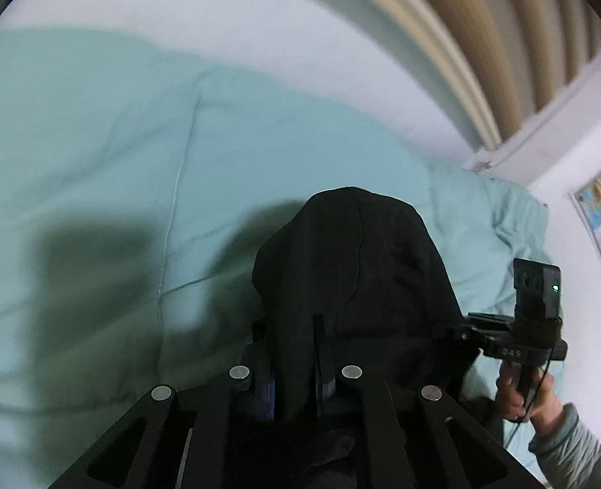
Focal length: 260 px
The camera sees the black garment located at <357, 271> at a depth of 15.6cm.
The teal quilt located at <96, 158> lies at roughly 11.1cm from the camera.
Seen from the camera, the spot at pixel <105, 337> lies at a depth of 9.5cm.
